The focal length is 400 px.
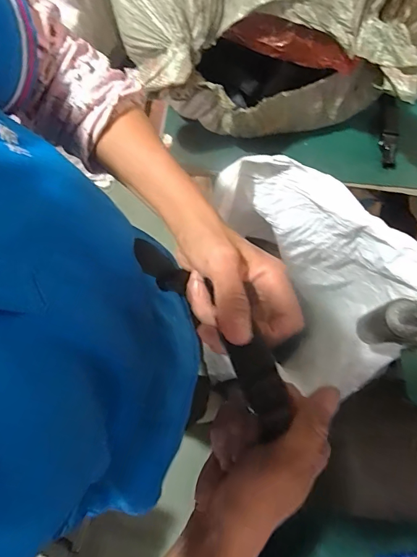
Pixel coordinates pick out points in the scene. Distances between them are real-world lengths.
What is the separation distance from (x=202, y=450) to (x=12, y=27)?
1272mm

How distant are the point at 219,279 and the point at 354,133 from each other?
0.46 meters

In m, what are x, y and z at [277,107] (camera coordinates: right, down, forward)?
(0.096, -0.239, 0.530)

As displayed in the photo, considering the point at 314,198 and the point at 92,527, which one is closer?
the point at 314,198

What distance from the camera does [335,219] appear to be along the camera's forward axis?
58.9cm

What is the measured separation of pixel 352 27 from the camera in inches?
16.25

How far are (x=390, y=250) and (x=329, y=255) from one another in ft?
0.47

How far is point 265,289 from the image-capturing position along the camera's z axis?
29.2 cm

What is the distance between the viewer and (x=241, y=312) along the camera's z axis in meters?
0.27

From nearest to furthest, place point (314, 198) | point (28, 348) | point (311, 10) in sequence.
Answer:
point (28, 348)
point (311, 10)
point (314, 198)

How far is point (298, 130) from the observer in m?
0.59

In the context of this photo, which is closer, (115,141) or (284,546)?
(115,141)

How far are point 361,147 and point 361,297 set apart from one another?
0.34 m

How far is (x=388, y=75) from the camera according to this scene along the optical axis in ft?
1.43

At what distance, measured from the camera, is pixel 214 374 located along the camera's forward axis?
1267 mm

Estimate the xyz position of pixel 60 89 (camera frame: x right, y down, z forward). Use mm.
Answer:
(-116, -152, 319)

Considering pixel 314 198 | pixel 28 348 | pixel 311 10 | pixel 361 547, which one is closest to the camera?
pixel 28 348

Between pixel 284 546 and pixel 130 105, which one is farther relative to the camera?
pixel 284 546

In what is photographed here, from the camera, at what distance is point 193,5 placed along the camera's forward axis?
441mm

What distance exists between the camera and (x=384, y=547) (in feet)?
1.61

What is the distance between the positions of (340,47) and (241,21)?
0.404 feet

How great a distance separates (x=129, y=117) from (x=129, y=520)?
123.0 centimetres

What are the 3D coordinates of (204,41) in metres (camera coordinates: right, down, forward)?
(-0.004, -0.292, 0.467)
